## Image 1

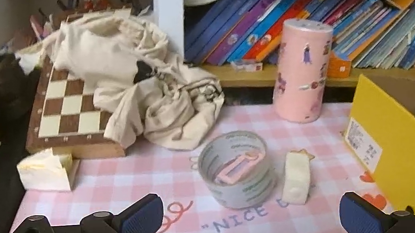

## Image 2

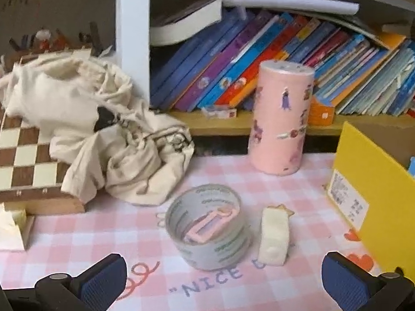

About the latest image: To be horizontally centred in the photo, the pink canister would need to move left.
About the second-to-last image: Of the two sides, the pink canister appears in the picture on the right.
